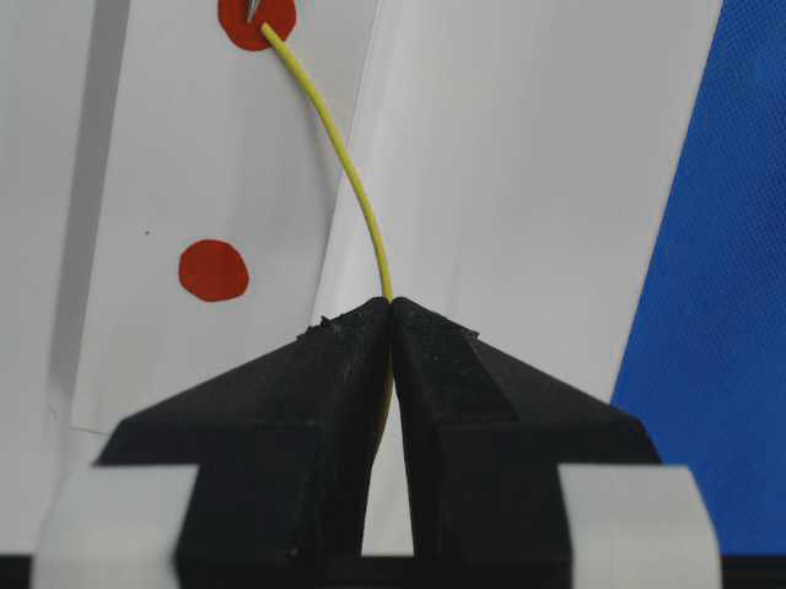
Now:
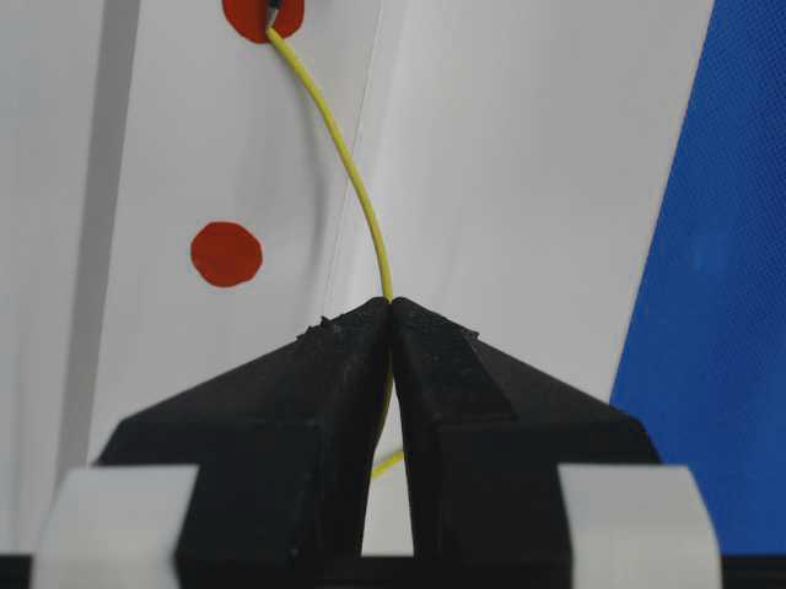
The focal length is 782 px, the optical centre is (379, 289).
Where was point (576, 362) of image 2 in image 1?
[624, 171]
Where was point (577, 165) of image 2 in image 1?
out of view
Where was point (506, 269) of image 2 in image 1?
[553, 61]
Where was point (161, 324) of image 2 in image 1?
[184, 89]
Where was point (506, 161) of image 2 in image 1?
out of view
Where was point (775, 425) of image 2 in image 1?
out of view
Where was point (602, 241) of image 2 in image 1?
[655, 34]
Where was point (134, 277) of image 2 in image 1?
[156, 34]
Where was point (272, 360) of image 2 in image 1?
on the gripper
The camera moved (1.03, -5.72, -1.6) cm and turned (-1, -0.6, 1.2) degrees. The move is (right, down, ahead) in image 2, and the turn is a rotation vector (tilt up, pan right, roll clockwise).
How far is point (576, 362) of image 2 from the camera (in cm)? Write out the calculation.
In image 1: (624, 171)
Lens distortion: small
Corrected for the turn = (624, 171) rotated by (1, 0.6, -1.2) degrees = (631, 151)
Shift in y = 151 - 362 = -211 px
Pixels from centre = 151 - 289 = -138 px
Depth = (focal length * move down - pixels from centre * move ahead) / shift = (782 * (-5.72) - (-138) * (-1.6)) / (-211) = (-4473.04 - 220.8) / (-211) = -4693.84 / (-211) = 22.2 cm
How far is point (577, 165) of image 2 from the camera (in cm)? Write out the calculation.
In image 1: out of view, so can't triangulate
Depth by eye: about 20.8 cm
